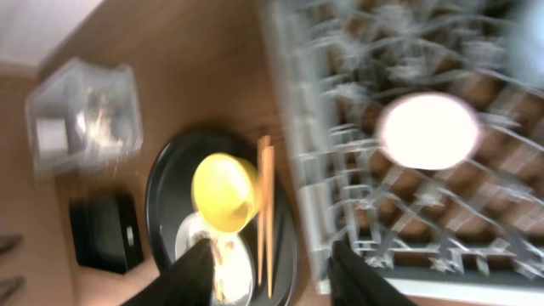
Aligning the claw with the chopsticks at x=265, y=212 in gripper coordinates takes 0.3 inches left and 7.0 inches down.
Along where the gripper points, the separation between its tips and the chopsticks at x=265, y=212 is 10.2 inches.
